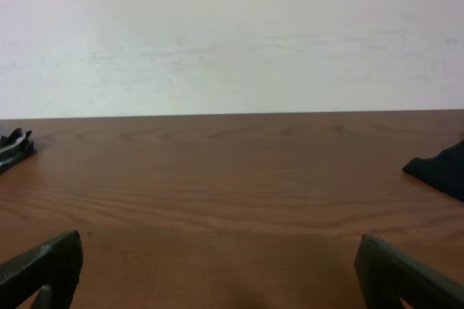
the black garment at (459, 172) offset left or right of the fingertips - 313 mm to the right.
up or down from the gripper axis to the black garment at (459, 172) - Down.
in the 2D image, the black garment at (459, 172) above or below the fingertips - Above.
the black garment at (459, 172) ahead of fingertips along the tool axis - 250 mm.
